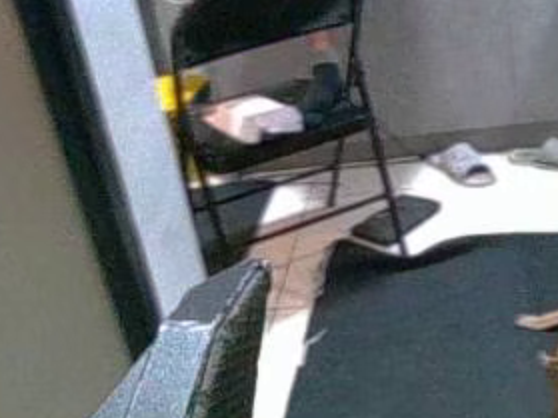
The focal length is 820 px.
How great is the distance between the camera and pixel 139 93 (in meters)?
1.175

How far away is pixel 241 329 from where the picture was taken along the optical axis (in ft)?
0.317

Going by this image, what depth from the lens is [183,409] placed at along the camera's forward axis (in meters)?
0.081

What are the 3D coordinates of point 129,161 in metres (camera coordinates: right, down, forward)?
(-0.198, -0.064, 1.128)

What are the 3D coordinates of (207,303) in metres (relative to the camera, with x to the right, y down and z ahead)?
(-0.008, 0.011, 0.097)

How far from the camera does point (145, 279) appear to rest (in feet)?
3.748

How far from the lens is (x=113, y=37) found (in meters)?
1.112

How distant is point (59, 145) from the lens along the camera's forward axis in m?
1.026

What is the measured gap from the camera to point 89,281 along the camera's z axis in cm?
108.5

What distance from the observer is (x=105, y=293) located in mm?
1107

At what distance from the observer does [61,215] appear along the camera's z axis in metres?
1.040
